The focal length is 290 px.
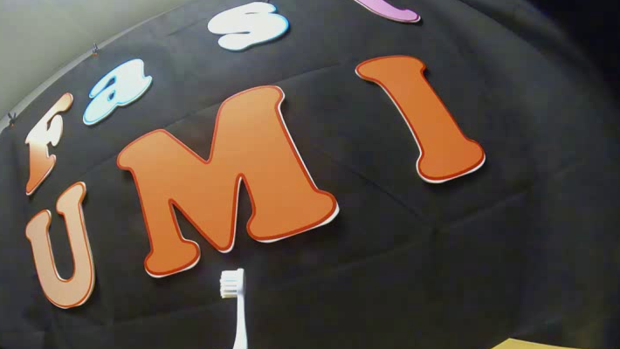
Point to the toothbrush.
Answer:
(237, 324)

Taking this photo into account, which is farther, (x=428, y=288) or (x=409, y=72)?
(x=409, y=72)

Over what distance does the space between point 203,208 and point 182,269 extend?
0.427 feet

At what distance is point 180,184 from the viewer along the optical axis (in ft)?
1.521

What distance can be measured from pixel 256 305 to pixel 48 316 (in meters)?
0.579

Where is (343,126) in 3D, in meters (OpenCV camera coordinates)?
(0.062, -0.095, 0.486)

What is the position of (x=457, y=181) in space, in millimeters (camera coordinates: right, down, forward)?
(269, -3, 457)

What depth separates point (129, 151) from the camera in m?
0.491

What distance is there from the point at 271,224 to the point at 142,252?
10.10 inches

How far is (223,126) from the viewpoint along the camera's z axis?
489 millimetres

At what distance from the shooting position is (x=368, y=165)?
0.467 meters

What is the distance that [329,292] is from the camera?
0.415 metres

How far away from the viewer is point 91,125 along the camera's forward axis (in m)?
0.532

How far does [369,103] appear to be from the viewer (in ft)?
1.628

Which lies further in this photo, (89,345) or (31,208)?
(31,208)

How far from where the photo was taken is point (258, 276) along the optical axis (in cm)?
42.4

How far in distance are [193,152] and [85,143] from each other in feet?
1.062
